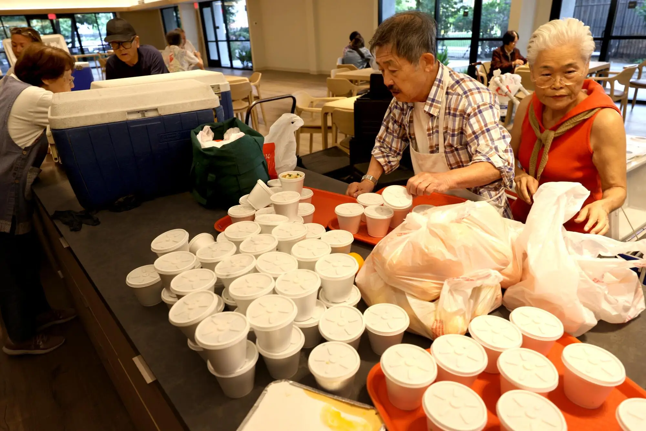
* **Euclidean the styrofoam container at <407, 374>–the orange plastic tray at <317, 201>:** 0.78 m
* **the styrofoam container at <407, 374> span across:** 0.09 m
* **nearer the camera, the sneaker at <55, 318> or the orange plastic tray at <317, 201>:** the orange plastic tray
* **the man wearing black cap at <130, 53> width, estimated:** 0.38 m
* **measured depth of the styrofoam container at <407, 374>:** 0.76 m
